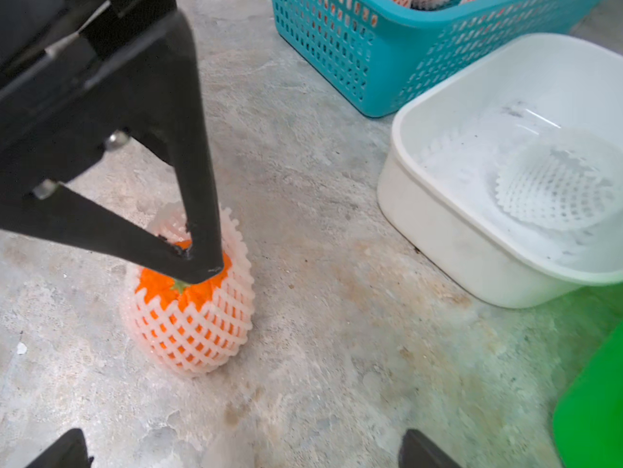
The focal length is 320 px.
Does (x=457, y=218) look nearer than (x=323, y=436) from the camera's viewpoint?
No

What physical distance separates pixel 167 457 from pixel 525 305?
255 millimetres

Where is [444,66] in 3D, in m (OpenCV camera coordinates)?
(0.113, -0.139, 0.340)

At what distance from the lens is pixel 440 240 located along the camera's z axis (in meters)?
0.255

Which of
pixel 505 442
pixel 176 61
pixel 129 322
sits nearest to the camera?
pixel 176 61

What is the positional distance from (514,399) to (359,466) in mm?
113

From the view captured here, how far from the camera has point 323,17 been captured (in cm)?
33.8

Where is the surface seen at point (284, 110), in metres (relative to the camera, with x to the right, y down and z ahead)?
(-0.033, -0.122, 0.359)

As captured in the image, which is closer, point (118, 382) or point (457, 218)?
point (118, 382)

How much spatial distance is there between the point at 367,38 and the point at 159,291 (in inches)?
10.46

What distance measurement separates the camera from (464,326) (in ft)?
0.853

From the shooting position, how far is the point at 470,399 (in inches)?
9.12

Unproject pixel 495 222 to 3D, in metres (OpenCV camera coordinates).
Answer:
(0.148, -0.007, 0.316)

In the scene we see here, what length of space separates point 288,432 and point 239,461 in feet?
0.108

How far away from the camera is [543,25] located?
1.262ft

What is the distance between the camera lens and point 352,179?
320mm

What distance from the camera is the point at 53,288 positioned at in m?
0.205

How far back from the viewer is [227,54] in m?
0.399

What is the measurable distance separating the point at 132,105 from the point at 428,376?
231 mm

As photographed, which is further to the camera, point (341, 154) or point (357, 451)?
point (341, 154)

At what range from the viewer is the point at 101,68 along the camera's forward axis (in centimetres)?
6.9

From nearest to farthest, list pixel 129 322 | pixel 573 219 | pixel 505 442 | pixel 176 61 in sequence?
pixel 176 61, pixel 129 322, pixel 505 442, pixel 573 219

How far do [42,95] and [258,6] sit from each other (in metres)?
0.482
